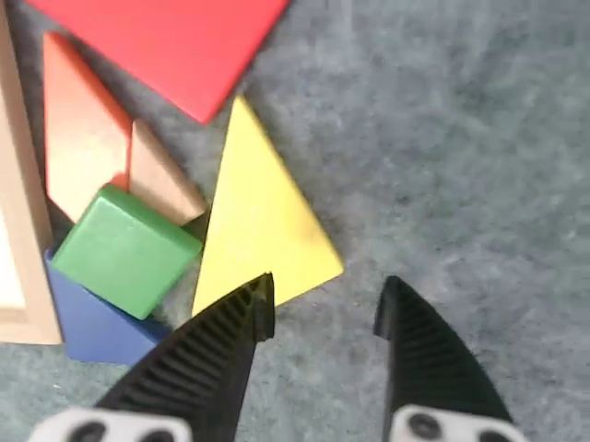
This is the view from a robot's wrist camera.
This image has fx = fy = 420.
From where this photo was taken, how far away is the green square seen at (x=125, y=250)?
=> 14.3 centimeters
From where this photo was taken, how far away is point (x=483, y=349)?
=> 17.0 centimeters
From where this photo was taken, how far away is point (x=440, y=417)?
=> 7.4 centimeters
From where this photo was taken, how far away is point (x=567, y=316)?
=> 16.2 centimeters
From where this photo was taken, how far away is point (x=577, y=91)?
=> 12.9 centimeters
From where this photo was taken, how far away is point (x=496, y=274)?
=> 15.6 centimeters
